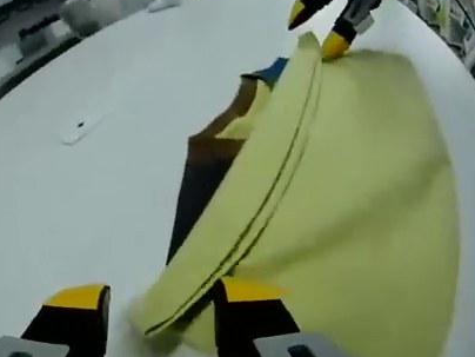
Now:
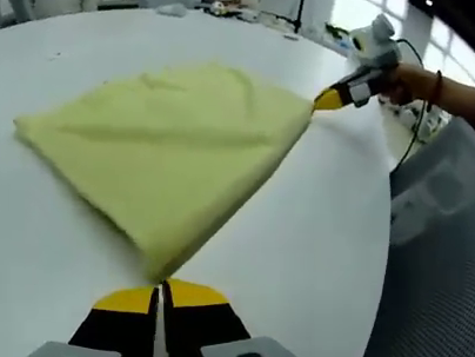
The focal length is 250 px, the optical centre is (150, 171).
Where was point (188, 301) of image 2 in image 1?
on the gripper
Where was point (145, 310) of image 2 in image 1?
on the gripper
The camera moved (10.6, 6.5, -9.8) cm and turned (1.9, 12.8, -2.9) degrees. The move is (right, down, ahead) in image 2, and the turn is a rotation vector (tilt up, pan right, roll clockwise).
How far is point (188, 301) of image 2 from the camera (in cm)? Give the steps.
Same point in image 1: it moves with the camera, so can't triangulate
Estimated depth: about 8.8 cm
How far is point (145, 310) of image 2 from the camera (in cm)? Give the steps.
Same point in image 1: it moves with the camera, so can't triangulate
Estimated depth: about 8.3 cm
